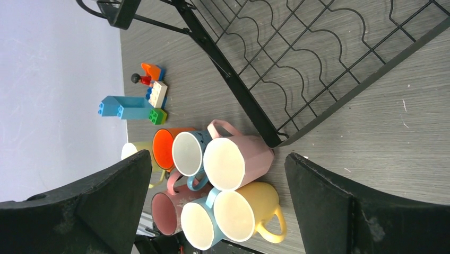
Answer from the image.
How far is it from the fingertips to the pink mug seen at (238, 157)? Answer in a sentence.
The fingertips are 18.9 cm from the pink mug seen at (238, 157).
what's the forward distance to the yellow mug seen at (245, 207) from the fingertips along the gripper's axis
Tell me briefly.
About 4.9 cm, forward only.
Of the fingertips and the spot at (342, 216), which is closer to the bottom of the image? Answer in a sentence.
The spot at (342, 216) is closer to the bottom edge than the fingertips.
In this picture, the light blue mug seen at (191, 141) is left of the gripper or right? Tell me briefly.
Left, I think.
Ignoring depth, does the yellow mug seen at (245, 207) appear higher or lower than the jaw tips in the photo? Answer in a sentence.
In the photo, the yellow mug seen at (245, 207) appears lower than the jaw tips.
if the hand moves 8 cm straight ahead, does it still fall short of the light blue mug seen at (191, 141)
yes
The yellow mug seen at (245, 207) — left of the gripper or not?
no
